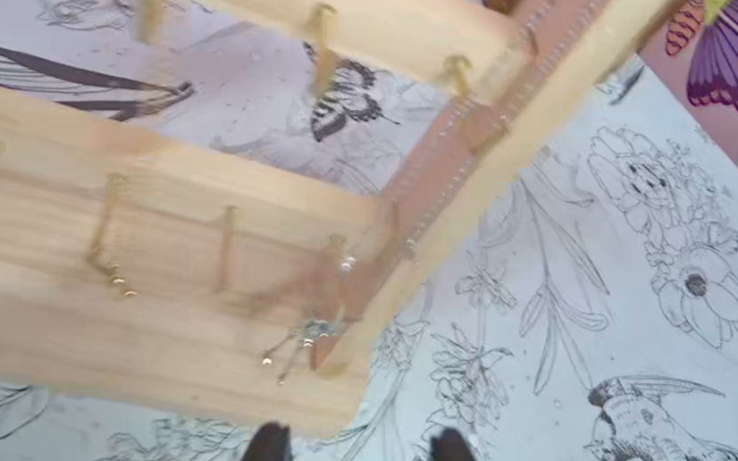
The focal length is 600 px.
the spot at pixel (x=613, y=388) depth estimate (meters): 0.363
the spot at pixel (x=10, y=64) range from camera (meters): 0.302
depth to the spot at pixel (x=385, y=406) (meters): 0.302
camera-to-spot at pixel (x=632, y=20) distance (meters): 0.138
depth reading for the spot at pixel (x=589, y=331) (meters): 0.378
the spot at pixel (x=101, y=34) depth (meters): 0.334
